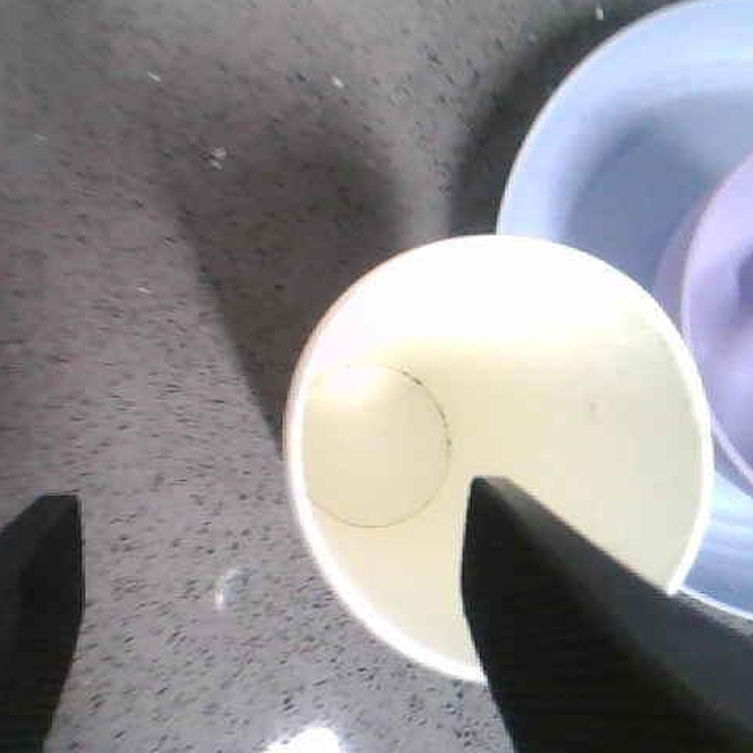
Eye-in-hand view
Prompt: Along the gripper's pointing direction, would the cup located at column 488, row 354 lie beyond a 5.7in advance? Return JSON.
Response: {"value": false}

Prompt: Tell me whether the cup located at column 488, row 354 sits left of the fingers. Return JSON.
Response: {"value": false}

